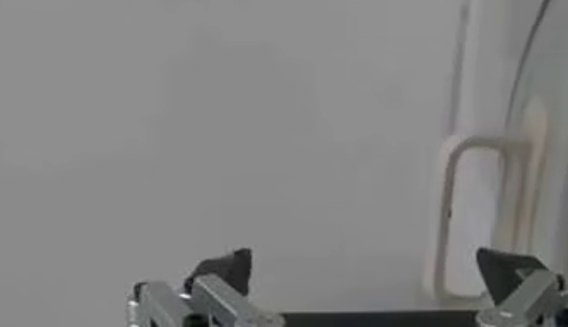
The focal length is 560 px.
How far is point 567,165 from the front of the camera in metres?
0.285

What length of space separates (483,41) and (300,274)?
1.157ft

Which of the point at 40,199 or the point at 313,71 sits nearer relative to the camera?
the point at 313,71

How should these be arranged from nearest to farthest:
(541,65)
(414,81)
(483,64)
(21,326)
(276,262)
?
(541,65), (483,64), (414,81), (276,262), (21,326)

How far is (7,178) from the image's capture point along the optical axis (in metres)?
0.739

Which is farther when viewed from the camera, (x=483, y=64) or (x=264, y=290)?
(x=264, y=290)

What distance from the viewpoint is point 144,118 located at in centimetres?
69.6

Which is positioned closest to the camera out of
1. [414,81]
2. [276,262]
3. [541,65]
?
[541,65]

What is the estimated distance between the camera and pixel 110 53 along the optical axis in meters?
0.689

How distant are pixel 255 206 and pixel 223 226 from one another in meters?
0.048

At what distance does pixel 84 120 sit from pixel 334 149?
12.11 inches

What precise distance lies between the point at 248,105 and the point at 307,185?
11.8 cm

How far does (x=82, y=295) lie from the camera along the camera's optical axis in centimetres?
74.7

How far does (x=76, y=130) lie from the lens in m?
0.712

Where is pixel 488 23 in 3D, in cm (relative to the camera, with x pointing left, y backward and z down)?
(-19.3, -50.7, -13.2)

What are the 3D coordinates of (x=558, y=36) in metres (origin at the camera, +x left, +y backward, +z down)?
(-0.155, -0.300, -0.071)

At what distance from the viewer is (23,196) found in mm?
739

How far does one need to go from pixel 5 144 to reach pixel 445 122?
1.775 feet

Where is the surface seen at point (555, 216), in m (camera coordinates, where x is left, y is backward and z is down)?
(-0.149, -0.298, 0.029)

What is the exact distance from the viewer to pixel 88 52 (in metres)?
0.693

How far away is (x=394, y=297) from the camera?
26.84 inches

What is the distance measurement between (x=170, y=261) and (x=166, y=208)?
67 millimetres
